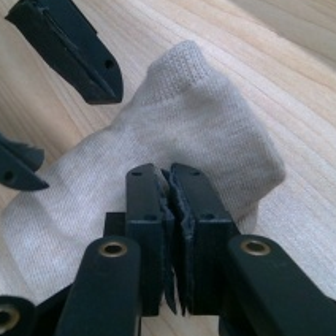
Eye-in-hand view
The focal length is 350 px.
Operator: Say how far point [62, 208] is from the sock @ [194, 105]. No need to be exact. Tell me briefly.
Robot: Somewhere around 5cm.
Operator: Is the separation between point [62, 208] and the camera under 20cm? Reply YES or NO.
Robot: YES.
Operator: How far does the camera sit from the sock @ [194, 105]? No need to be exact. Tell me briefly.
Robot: It's 9cm away.
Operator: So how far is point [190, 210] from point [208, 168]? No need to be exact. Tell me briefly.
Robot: Straight line: 2cm.
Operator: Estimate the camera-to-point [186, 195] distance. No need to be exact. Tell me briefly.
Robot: 8cm, roughly.
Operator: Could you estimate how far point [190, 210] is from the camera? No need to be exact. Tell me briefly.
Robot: Depth: 7cm.
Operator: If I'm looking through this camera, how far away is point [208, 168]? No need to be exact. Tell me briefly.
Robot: It's about 9cm away.
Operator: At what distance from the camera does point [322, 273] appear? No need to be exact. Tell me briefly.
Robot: Approximately 12cm.
